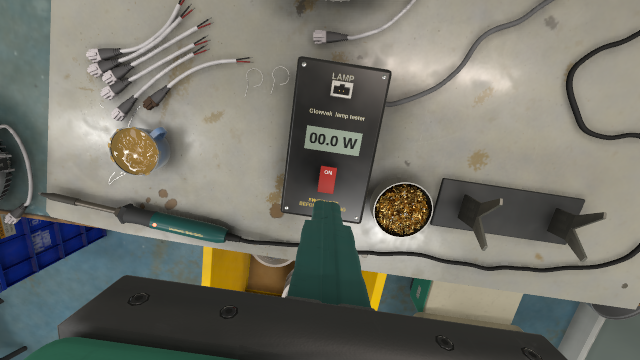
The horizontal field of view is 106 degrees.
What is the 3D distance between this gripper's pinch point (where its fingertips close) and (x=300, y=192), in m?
0.053

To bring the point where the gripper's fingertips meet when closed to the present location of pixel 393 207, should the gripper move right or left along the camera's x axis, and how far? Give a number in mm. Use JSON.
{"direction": "right", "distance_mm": 76}

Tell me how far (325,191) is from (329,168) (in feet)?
0.075

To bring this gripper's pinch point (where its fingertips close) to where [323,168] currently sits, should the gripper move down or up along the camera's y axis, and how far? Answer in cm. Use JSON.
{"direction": "up", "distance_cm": 4.1}

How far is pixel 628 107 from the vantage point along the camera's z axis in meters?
0.263

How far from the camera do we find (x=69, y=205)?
0.999ft

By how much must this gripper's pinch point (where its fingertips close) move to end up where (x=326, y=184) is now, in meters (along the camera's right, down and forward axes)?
(0.002, -0.025, 0.034)

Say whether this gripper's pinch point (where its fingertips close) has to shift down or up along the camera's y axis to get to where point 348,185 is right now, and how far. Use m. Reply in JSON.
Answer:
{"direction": "up", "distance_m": 0.024}

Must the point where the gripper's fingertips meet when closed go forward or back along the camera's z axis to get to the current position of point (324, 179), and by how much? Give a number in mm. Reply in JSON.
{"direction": "forward", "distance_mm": 35}

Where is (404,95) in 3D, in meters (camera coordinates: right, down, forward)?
(0.092, -0.092, 0.265)

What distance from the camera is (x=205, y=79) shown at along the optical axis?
0.265 meters

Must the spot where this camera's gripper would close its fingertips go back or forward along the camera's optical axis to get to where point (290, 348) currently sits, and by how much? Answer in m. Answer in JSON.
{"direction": "back", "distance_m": 0.149}

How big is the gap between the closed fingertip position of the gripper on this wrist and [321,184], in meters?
0.042

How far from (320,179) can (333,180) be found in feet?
0.042

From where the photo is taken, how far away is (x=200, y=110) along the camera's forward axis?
0.896 feet

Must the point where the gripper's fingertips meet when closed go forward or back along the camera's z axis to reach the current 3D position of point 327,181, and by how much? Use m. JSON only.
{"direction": "forward", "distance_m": 0.035}

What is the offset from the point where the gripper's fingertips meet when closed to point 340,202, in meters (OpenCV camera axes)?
(0.017, -0.006, 0.045)

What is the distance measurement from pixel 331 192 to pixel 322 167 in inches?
1.03

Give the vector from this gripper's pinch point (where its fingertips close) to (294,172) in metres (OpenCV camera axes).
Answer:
(-0.030, -0.037, 0.039)

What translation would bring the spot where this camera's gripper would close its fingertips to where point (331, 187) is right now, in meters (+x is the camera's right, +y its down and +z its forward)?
(0.007, -0.022, 0.034)
